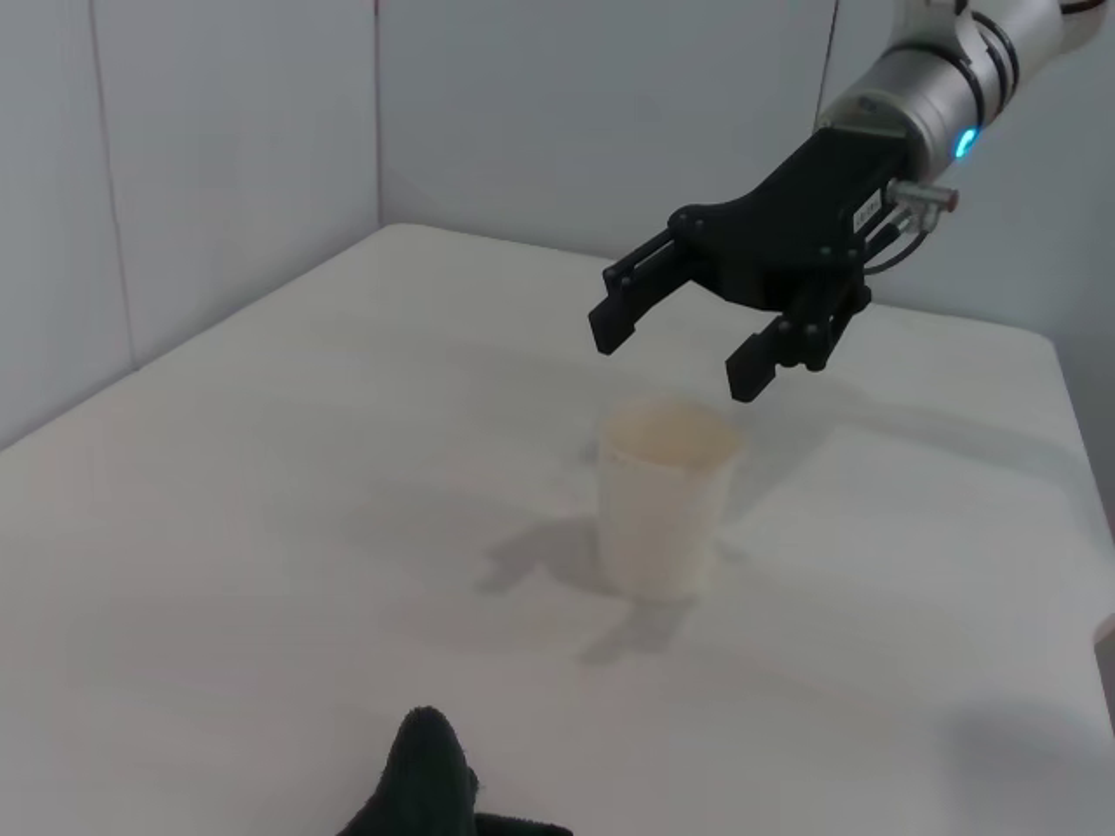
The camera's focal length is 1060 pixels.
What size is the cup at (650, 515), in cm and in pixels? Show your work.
Physical size: about 10.3 cm
Edge pixels: (630, 598), (680, 397)
Size in pixels = sqrt((680 - 630)^2 + (598 - 397)^2) = 207 px
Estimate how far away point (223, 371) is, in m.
0.694
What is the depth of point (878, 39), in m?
0.843
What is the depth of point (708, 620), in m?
0.505
